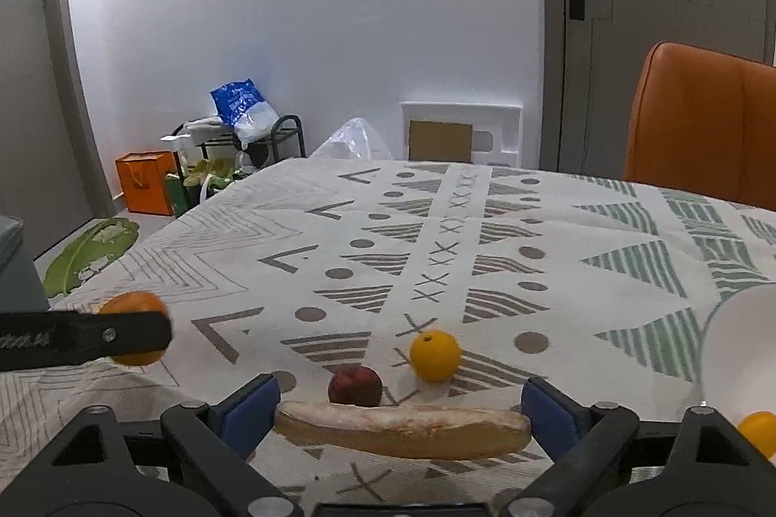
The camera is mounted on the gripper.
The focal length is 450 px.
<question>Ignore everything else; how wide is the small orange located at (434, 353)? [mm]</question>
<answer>Probably around 26 millimeters.</answer>
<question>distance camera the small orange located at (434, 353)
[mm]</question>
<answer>Roughly 216 millimeters from the viewpoint.</answer>
